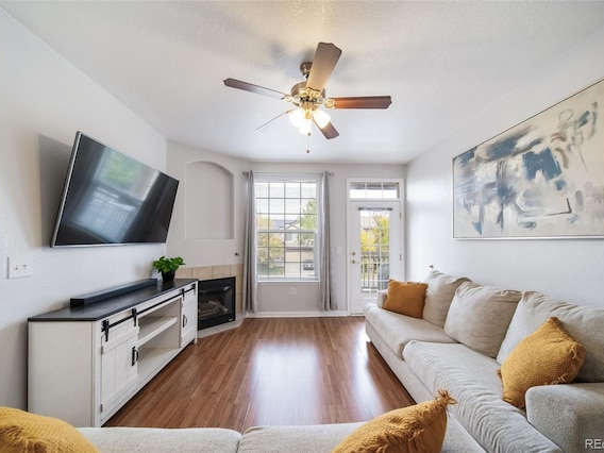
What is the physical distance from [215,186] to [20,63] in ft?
8.68

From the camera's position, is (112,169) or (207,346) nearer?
(112,169)

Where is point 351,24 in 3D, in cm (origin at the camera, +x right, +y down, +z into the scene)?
(31, -123, 161)

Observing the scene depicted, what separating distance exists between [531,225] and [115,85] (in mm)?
3668

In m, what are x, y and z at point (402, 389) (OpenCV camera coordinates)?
(0.88, 1.42, 2.27)

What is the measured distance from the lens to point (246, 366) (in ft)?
9.10

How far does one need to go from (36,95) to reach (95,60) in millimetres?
467

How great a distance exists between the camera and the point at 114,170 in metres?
2.33

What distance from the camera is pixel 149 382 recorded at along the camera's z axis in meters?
2.52

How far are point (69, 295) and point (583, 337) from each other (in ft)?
11.1

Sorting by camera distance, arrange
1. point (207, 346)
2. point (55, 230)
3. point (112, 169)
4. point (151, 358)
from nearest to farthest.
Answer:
1. point (55, 230)
2. point (112, 169)
3. point (151, 358)
4. point (207, 346)

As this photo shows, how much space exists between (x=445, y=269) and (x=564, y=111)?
6.78ft

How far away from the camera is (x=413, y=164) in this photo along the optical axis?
4374 millimetres

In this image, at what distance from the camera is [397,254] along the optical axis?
4.61 metres

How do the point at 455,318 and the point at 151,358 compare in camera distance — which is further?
the point at 151,358

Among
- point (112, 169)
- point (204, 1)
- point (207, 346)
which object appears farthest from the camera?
point (207, 346)

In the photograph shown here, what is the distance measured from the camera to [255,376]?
256 centimetres

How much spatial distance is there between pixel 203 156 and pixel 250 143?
2.83 ft

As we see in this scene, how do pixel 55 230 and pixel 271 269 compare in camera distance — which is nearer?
pixel 55 230

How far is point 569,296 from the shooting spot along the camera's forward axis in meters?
1.75

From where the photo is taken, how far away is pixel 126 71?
7.18ft

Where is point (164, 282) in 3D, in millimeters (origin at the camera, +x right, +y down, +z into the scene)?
(-1633, 667, 3262)

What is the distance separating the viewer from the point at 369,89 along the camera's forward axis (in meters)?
2.29
